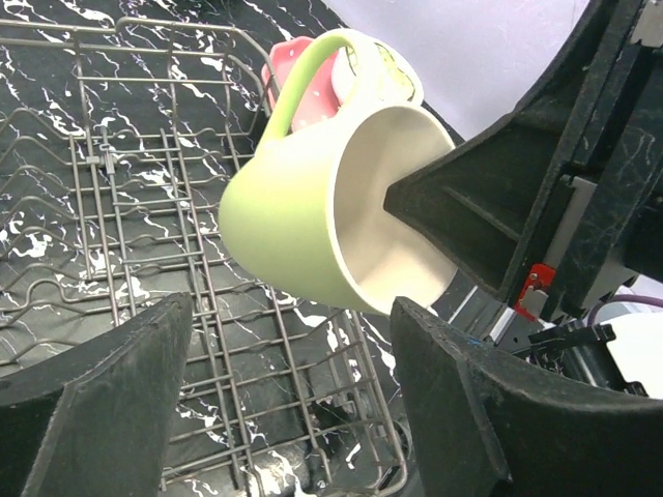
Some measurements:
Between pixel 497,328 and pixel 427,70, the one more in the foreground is pixel 497,328.
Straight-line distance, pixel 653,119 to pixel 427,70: 59 cm.
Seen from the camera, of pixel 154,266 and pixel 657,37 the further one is pixel 154,266.
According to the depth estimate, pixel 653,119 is 11 cm from the camera.
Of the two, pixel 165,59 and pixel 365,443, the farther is pixel 165,59.
